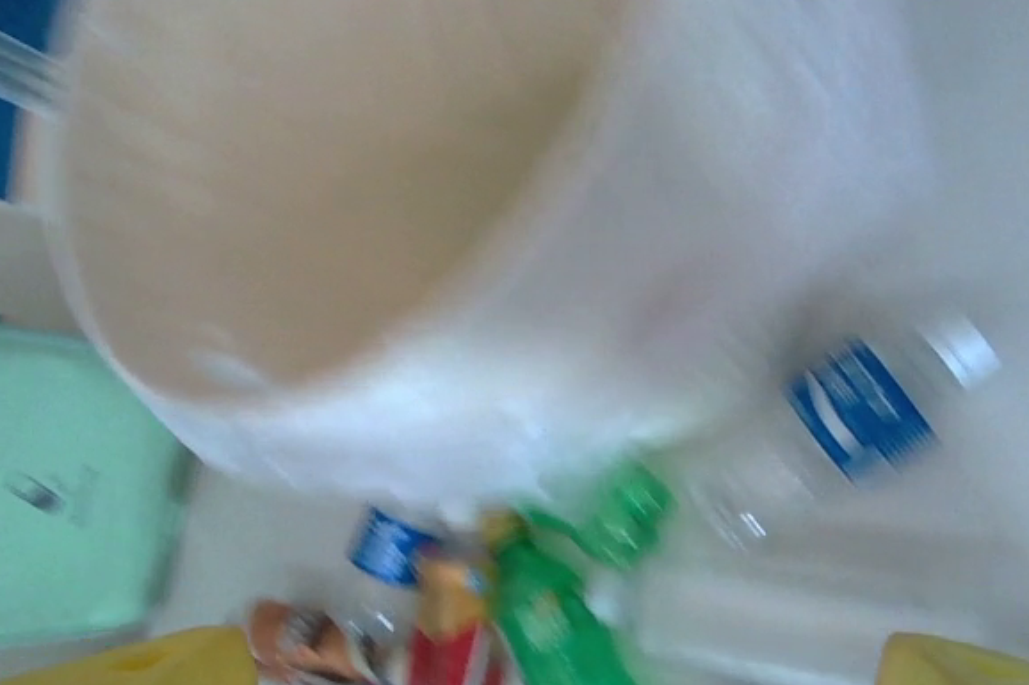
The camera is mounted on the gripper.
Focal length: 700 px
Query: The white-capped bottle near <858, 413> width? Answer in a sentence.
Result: The white-capped bottle near <858, 413> has a width of 2.4 inches.
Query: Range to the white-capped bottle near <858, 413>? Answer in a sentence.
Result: The distance from the camera to the white-capped bottle near <858, 413> comes out to 13.1 inches.
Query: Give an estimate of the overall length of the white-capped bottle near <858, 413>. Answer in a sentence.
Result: The longest measurement of the white-capped bottle near <858, 413> is around 6.9 inches.
